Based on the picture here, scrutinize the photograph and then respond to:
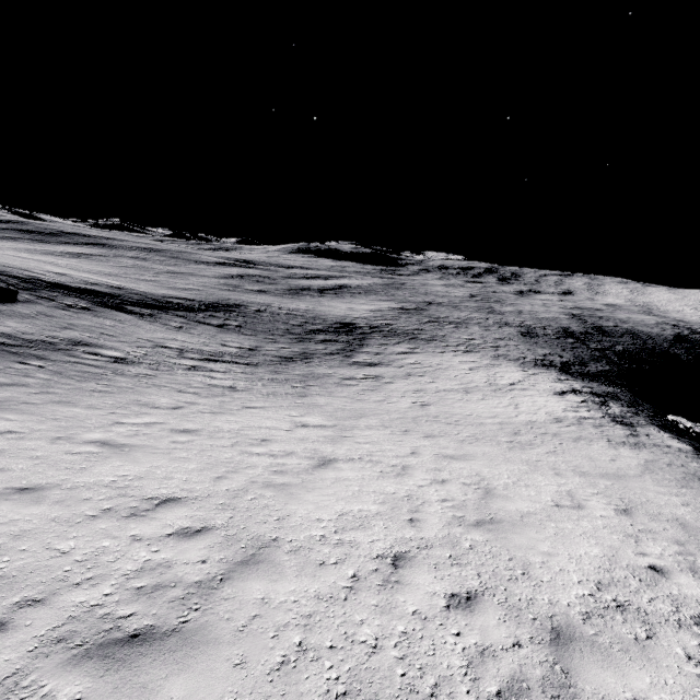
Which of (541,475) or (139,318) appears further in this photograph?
(139,318)

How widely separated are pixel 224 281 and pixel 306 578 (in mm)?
58641

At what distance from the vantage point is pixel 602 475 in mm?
10312

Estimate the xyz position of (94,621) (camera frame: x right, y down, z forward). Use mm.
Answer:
(-2685, 2858, 3680)

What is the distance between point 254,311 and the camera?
127 feet

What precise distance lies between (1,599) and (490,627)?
18.2 feet

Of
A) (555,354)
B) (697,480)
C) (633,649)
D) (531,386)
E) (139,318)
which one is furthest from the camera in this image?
(555,354)

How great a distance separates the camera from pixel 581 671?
3871mm

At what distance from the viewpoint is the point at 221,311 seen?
117 feet

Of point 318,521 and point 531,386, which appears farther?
point 531,386

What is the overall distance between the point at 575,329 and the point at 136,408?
57022mm

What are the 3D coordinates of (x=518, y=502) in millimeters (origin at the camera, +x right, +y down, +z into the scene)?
(3908, 3528, 8094)

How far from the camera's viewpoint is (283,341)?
30.0m

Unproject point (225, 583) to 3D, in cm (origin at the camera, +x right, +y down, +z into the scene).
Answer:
(-161, 303, 454)

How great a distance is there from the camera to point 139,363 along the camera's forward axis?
17.4m

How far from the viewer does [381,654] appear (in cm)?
378

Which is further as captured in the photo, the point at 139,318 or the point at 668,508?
the point at 139,318

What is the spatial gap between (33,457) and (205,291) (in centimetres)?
4071

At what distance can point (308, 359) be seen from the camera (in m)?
26.1

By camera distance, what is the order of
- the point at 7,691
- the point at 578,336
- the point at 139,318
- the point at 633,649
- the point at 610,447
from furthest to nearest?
the point at 578,336 > the point at 139,318 > the point at 610,447 > the point at 633,649 > the point at 7,691

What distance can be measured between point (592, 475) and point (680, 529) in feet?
8.96

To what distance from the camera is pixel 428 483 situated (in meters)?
8.67

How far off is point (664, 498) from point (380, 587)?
29.1 feet
